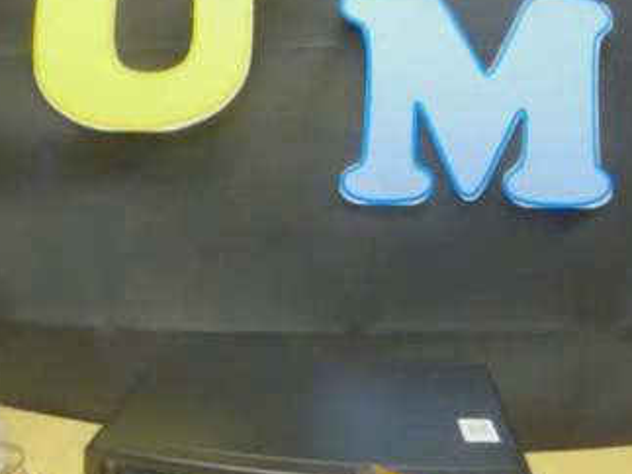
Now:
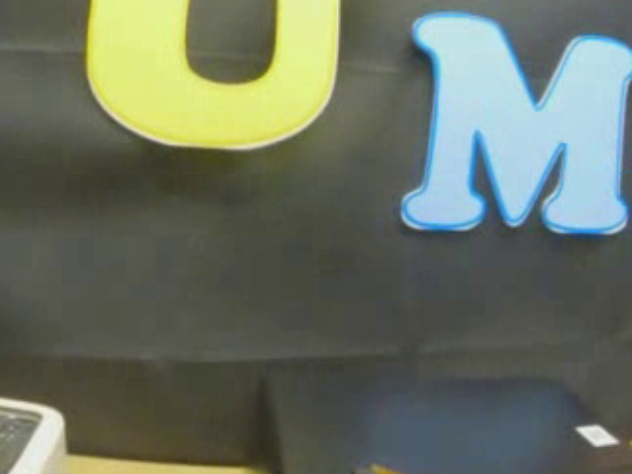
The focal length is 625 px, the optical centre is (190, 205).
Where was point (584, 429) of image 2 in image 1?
[471, 415]
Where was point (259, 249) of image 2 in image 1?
[193, 226]
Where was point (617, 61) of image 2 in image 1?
[584, 18]
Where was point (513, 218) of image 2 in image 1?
[468, 192]
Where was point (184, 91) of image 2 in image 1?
[114, 81]
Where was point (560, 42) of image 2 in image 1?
[512, 2]
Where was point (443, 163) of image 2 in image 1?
[381, 136]
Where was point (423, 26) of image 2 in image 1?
out of view
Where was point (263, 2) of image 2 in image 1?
out of view
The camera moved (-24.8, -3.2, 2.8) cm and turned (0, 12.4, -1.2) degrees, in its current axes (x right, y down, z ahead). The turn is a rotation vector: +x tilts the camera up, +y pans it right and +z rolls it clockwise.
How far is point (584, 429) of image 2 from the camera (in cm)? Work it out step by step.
Same point in image 1: (471, 415)
Lens distortion: too large to triangulate
Depth ≈ 48.0 cm
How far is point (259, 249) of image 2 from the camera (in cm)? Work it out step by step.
Same point in image 1: (193, 226)
Lens distortion: too large to triangulate
Depth ≈ 74.0 cm
